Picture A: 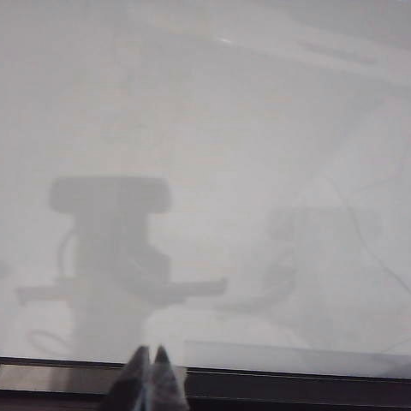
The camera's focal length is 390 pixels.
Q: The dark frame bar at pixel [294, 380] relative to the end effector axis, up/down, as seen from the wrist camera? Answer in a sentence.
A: The gripper's vertical error to the dark frame bar at pixel [294, 380], expressed in its own frame, is 270 millimeters down.
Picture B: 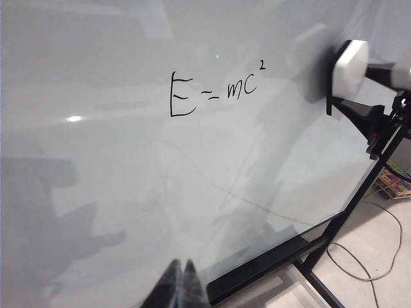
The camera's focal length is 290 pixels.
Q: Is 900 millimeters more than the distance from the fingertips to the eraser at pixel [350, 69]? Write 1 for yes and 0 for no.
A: 1
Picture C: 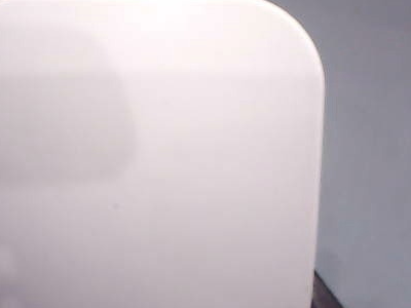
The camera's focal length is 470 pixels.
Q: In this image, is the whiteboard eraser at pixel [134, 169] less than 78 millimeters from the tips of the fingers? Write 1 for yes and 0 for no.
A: 1
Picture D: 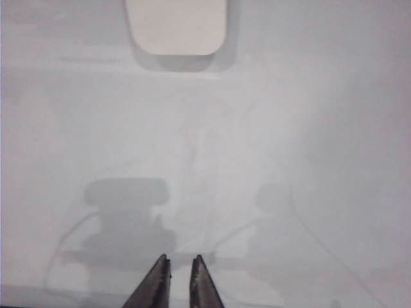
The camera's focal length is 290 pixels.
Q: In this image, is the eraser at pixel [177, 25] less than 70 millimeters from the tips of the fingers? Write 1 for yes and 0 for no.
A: 0
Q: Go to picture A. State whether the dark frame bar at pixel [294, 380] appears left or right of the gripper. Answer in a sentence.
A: Compared with the jaws, the dark frame bar at pixel [294, 380] is off to the right.
